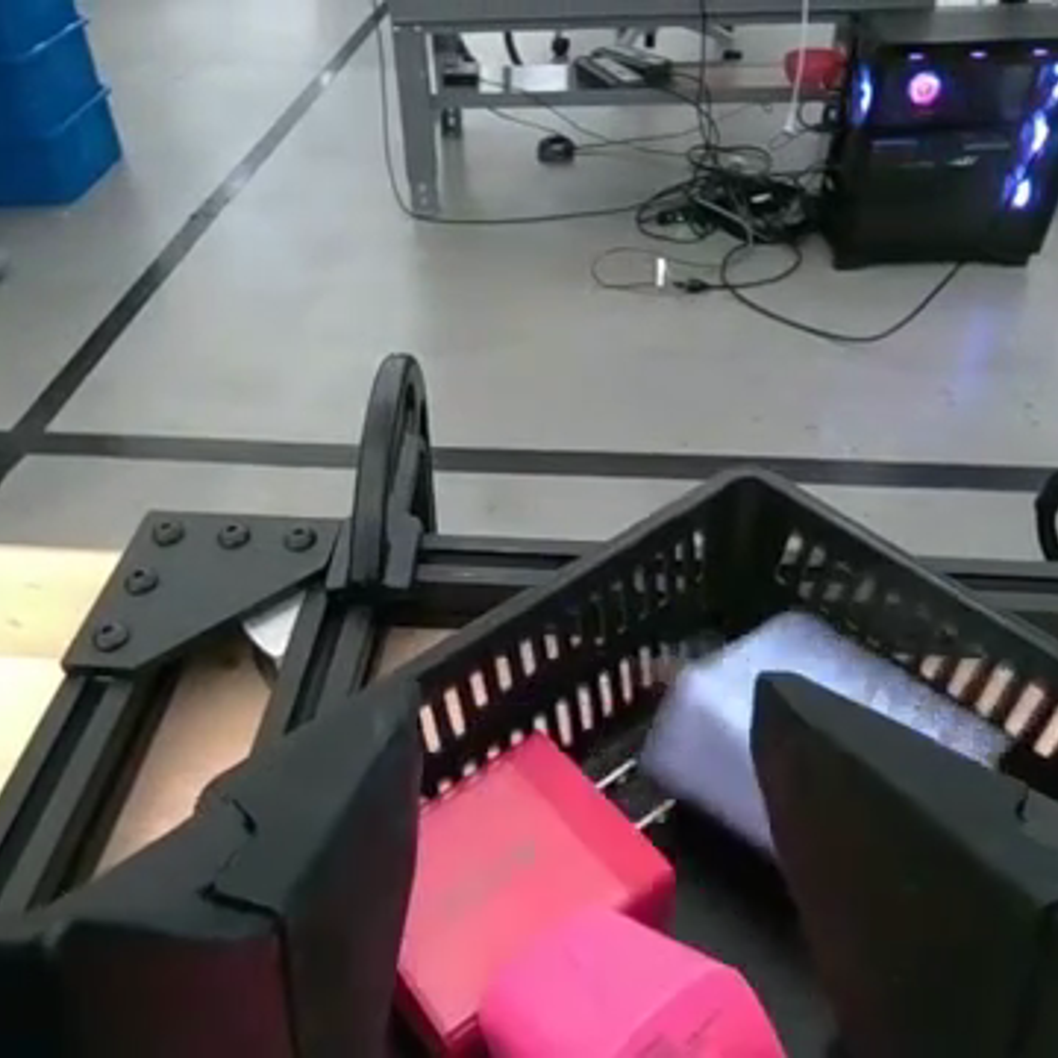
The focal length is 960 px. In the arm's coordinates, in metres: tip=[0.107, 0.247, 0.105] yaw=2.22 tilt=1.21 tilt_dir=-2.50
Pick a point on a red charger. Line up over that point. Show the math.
Red charger: at (536, 853)
Where the gripper would land: (554, 965)
Error right in the image ≈ -0.002 m
Error up in the image ≈ 0.029 m
Image right, in the arm's axes = (cos(yaw), sin(yaw)) = (cos(2.22), sin(2.22)) = (-0.605, 0.797)
Image up, in the arm's axes = (-sin(yaw), cos(yaw)) = (-0.797, -0.605)
Move = error right × image right + error up × image up = -0.002 × (-0.605, 0.797) + 0.029 × (-0.797, -0.605) = (-0.022, -0.019) m
Goal = tip + move = (0.107, 0.247) + (-0.022, -0.019) = (0.085, 0.228) m
Length of the move = √((-0.022)² + (-0.019)²) = 0.029 m
Lined up before moving (within 0.02 m)? 0.029 ≥ 0.02, so no
